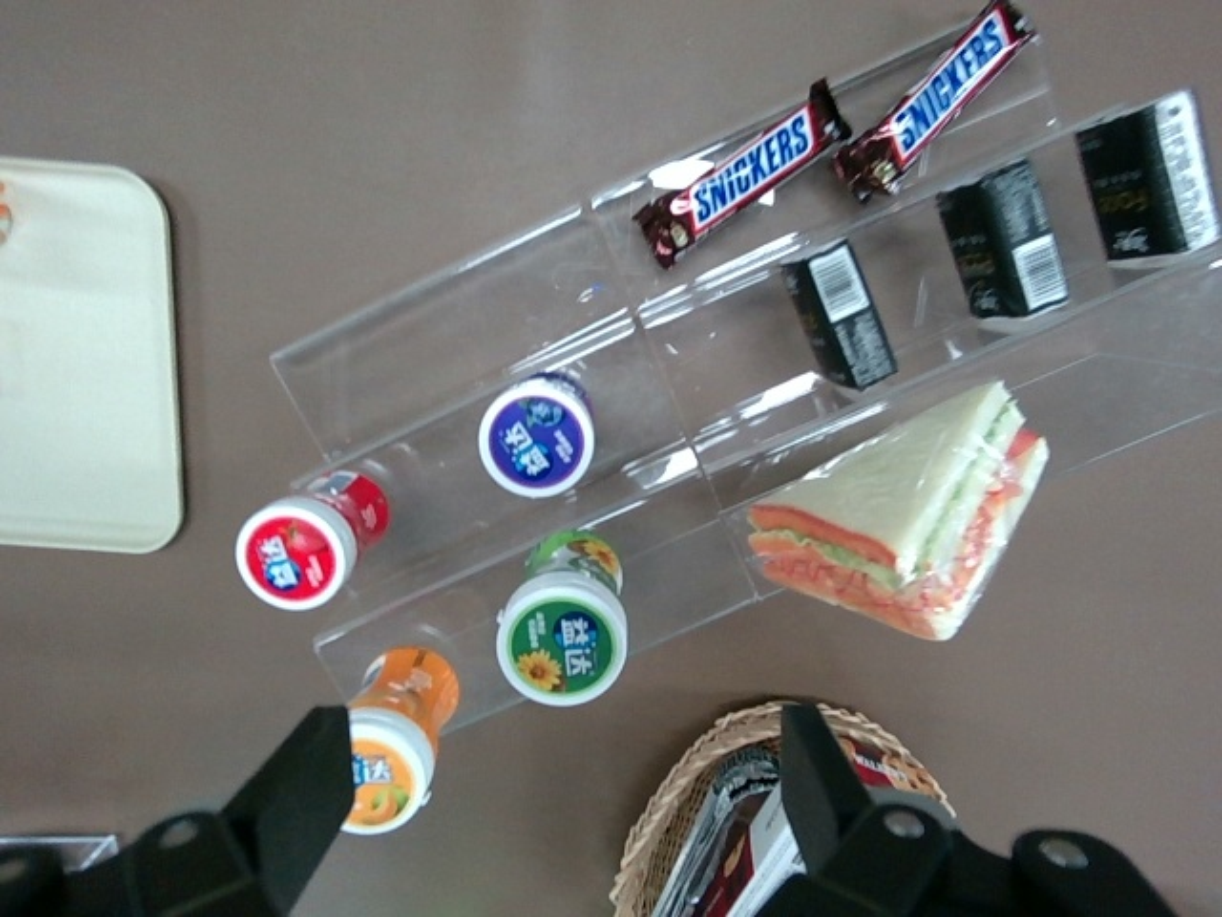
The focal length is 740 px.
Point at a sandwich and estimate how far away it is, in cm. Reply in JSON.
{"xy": [892, 533], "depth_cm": 28.2}
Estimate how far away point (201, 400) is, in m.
0.522
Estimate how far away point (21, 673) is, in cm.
56.3
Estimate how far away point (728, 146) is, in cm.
48.6
